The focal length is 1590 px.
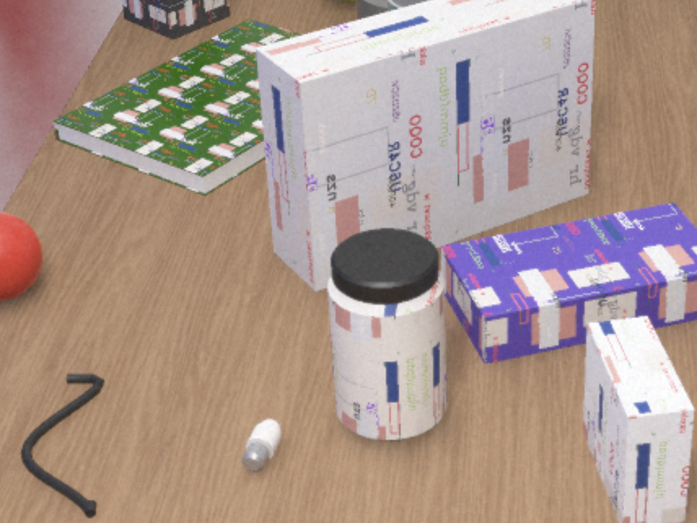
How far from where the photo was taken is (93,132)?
1.275 metres

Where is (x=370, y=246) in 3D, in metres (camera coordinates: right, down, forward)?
(0.013, -0.009, 0.929)

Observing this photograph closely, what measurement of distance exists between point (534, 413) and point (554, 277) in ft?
0.335

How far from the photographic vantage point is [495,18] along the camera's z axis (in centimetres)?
108.1

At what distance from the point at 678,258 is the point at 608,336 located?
167mm

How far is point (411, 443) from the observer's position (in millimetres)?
957

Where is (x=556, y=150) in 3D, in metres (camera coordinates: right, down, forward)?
(0.151, -0.081, 1.155)

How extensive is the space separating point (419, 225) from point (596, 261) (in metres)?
0.139

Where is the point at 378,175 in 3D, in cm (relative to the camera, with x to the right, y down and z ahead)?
(2.0, -5.9, 108.0)

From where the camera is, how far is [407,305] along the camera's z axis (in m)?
0.906

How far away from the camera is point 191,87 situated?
4.383ft

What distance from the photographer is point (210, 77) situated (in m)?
1.350

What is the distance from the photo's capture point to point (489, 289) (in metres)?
1.024

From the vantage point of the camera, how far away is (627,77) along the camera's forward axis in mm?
1355

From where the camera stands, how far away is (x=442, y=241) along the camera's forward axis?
1138 mm
